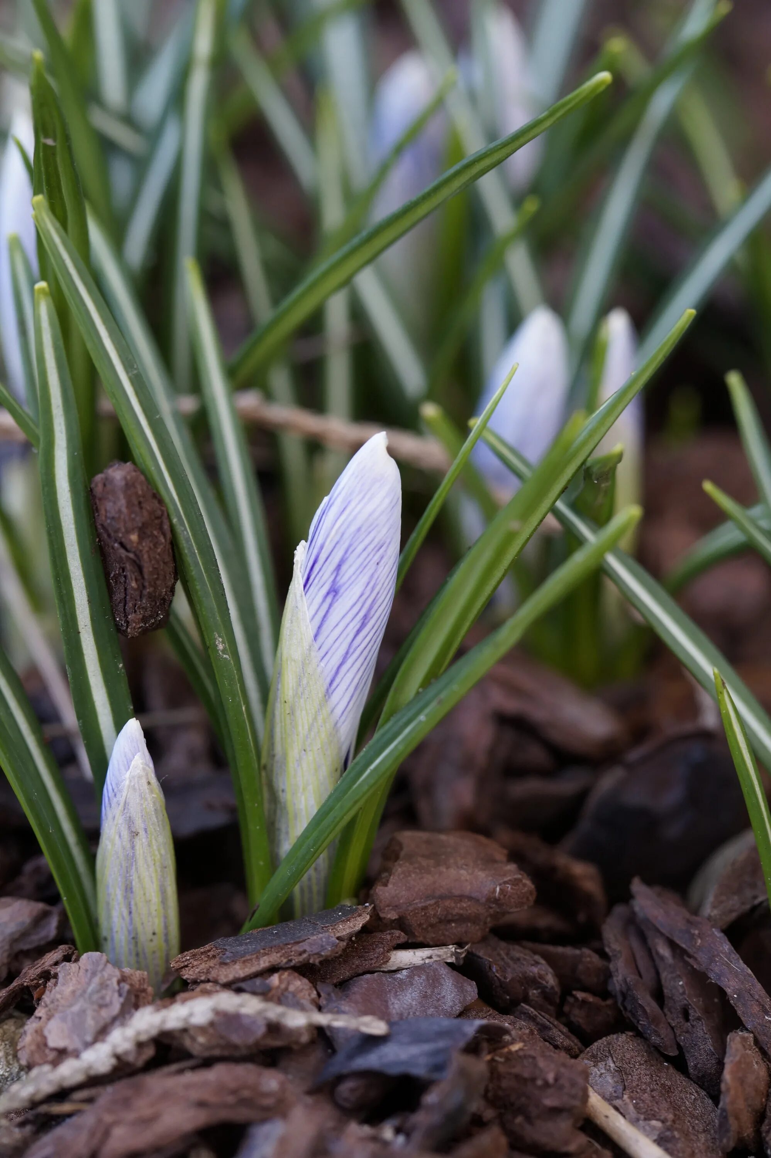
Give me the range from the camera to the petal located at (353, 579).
17.5cm.
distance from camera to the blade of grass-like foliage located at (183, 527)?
18.0cm.
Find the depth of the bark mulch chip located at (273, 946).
17.4cm.
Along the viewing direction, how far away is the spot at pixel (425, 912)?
18.2cm.
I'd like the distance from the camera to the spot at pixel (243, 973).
17.1cm.
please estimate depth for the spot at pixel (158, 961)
18.7cm.
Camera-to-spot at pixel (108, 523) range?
17.7cm.
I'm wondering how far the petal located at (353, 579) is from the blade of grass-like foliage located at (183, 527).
2.4cm.
